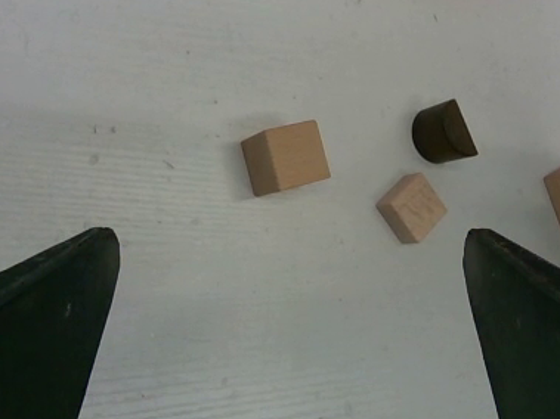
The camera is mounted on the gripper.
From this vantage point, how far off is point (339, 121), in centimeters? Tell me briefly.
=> It's 32.4 cm away.
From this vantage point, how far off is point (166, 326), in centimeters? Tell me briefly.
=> It's 27.3 cm away.
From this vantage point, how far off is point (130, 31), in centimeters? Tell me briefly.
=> It's 27.7 cm away.
